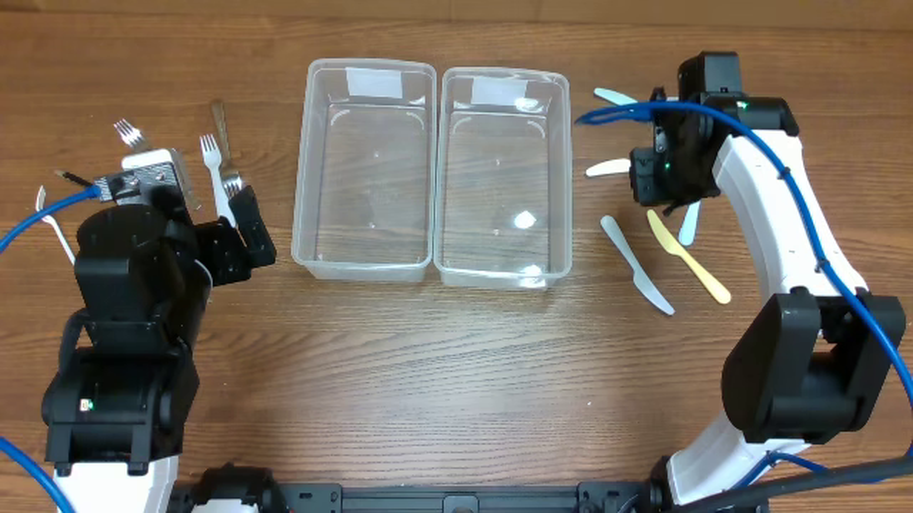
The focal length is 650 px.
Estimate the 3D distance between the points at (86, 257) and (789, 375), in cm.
48.9
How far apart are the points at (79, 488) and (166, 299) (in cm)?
13.1
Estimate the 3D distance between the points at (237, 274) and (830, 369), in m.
0.494
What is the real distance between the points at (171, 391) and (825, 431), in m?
0.481
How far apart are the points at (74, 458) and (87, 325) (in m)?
0.087
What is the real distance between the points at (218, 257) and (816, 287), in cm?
47.9
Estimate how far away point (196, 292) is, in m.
0.520
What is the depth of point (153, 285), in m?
0.451
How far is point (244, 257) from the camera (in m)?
0.578
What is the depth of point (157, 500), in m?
0.431
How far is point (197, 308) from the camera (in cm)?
51.4
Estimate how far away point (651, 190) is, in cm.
77.0
